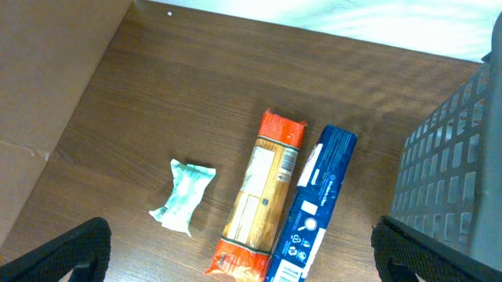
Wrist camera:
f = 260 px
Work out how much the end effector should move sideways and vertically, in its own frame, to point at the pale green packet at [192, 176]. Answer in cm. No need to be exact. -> 10 centimeters left, 18 centimeters down
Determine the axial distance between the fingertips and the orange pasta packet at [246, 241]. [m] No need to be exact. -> approx. 0.22 meters
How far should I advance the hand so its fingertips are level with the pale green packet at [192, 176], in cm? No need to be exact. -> approx. 31 centimeters
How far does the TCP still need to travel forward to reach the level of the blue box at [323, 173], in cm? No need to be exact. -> approx. 26 centimeters
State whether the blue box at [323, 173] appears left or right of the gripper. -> right
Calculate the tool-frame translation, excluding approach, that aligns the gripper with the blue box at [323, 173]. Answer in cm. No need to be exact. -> 11 centimeters right, 14 centimeters down
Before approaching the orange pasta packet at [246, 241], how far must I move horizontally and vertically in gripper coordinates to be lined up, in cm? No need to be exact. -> 1 centimeter left, 25 centimeters down
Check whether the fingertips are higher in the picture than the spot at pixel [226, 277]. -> yes
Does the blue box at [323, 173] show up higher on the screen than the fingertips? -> yes
